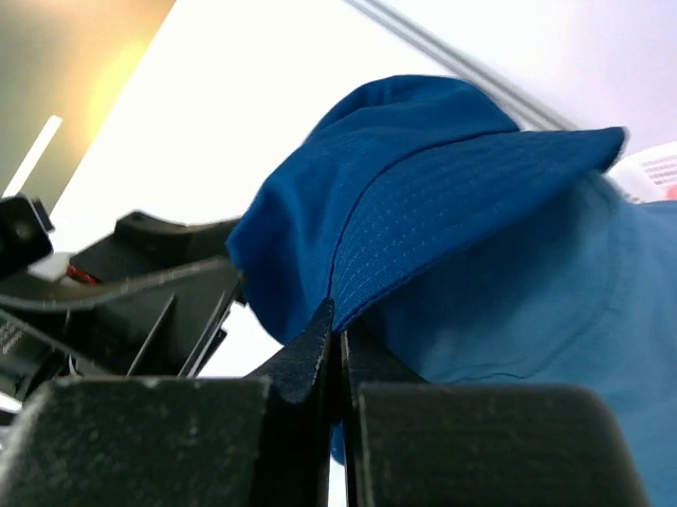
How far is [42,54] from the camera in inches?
45.37

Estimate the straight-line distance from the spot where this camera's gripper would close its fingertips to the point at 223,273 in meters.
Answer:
0.067

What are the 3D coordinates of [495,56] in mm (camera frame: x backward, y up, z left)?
(-714, 348, -265)

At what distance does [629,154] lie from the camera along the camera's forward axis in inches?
29.68

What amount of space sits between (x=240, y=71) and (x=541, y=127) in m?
0.574

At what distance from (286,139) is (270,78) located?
0.114 m

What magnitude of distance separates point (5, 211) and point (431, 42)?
28.45 inches

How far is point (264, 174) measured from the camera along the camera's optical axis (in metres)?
0.755

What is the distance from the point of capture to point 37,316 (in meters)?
0.207

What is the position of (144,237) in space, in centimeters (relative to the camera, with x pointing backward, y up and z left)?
(-27.4, 1.3, 13.2)

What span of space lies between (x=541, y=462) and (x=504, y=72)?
84.0 cm

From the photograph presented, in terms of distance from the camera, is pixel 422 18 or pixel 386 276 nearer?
pixel 386 276

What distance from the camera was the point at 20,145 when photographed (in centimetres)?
117.2

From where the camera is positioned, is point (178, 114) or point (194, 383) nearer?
point (194, 383)

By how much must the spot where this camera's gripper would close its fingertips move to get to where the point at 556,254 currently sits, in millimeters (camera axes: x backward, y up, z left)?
(-31, 18, -95)

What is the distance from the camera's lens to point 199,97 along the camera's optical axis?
2.420 ft

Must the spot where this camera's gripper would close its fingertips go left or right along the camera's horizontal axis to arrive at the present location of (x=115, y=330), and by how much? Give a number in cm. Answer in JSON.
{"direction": "left", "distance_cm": 11.4}

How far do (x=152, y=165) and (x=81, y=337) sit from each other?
0.605m

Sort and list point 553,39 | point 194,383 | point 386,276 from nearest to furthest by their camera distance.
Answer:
1. point 194,383
2. point 386,276
3. point 553,39

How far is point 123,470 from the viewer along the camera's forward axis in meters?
0.030

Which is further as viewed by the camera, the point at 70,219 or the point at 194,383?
the point at 70,219

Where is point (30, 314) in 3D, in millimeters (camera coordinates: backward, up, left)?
(-206, -29, 158)

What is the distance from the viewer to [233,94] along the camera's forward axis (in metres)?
0.742

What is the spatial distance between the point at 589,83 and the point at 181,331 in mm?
721

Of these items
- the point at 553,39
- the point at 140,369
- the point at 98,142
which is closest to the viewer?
the point at 140,369

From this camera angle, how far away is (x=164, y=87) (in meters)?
0.731

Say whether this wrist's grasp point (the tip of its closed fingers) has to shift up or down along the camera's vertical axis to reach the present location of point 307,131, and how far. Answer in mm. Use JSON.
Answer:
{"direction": "up", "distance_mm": 245}
